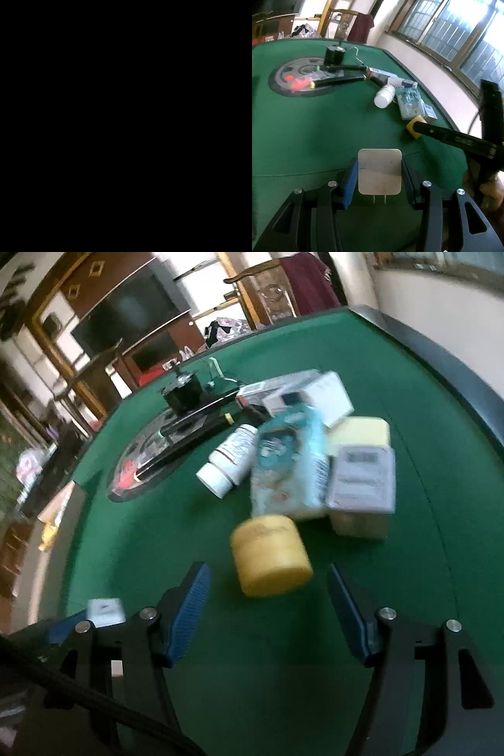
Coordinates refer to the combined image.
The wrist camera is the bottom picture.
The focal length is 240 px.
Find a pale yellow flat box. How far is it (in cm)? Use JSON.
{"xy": [360, 432], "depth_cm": 15.4}
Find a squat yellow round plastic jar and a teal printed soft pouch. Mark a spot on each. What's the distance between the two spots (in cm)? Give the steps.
Squat yellow round plastic jar: at (271, 561), depth ~ 11.3 cm
Teal printed soft pouch: at (288, 463), depth ~ 14.1 cm
Gap in the image plane ~ 5.3 cm
Depth gap = 14.1 - 11.3 = 2.8 cm
Straight-line distance = sqrt(gap in the image plane**2 + depth gap**2) = sqrt(5.3**2 + 2.8**2) = 6.0 cm
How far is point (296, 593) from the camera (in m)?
0.135
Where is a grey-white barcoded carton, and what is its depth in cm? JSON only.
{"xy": [362, 480], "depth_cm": 11.8}
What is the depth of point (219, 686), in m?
0.116
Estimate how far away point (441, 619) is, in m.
0.093
